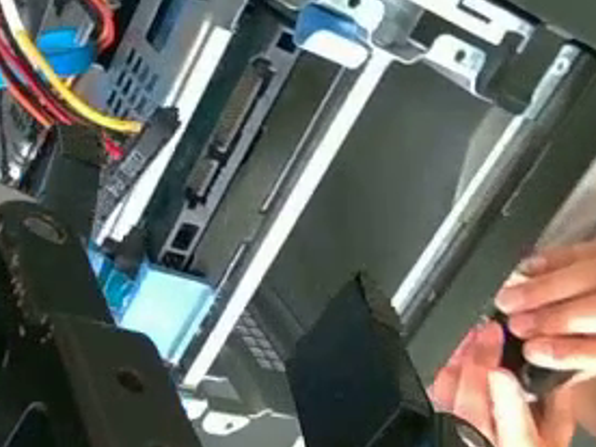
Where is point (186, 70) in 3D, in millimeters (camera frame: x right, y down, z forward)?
(-27, -37, 211)

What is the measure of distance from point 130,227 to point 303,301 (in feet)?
0.34

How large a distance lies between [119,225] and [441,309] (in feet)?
0.30

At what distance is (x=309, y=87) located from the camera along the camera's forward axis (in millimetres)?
216

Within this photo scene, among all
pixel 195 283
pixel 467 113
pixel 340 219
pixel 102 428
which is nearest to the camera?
pixel 102 428

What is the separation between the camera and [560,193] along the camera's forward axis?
24.1cm

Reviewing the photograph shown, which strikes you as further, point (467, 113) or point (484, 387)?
point (484, 387)

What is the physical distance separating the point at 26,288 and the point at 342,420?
5.6cm

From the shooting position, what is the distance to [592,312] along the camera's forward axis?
0.48m

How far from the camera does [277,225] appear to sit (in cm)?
23.0

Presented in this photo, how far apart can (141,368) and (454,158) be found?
0.597ft

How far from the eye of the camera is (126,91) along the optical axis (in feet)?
0.79

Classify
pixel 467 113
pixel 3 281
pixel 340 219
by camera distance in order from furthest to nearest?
pixel 340 219, pixel 467 113, pixel 3 281

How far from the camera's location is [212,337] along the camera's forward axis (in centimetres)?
24.1

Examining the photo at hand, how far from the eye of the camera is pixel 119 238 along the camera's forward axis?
220 mm

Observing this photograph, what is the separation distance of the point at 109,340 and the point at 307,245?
22.7 cm

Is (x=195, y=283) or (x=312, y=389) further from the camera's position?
(x=195, y=283)

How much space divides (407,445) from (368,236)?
161 mm

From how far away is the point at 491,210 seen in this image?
0.786 feet

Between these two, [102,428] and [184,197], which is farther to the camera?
[184,197]

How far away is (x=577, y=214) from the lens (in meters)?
0.54

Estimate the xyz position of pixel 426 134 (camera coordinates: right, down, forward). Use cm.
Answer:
(3.8, -2.6, 27.3)

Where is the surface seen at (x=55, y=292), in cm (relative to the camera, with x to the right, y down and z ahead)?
(-2.8, 0.8, 9.7)
